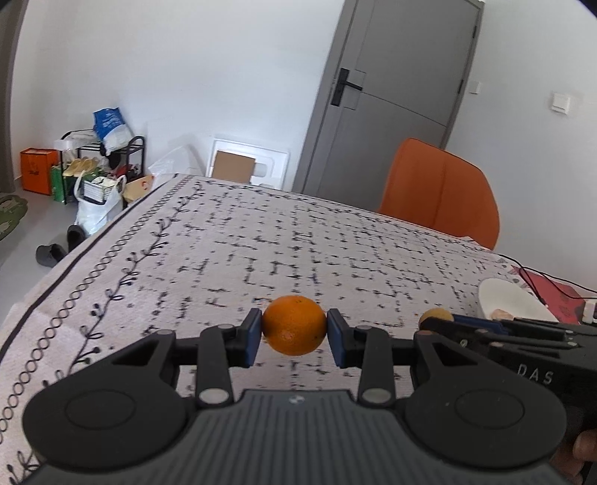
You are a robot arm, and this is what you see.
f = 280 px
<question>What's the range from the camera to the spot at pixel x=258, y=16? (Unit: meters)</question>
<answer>roughly 1.143 meters</answer>
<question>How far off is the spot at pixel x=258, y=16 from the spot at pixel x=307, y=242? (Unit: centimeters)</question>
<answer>roughly 154.7 centimeters</answer>
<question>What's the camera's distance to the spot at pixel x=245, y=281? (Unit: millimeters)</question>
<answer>roughly 248 millimeters</answer>
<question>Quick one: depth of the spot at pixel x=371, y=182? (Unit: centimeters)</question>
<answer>roughly 165.9 centimeters</answer>
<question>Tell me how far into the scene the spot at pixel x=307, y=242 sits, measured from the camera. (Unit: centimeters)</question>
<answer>roughly 33.9 centimeters</answer>
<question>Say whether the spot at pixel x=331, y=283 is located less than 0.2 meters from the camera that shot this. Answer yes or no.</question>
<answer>no</answer>
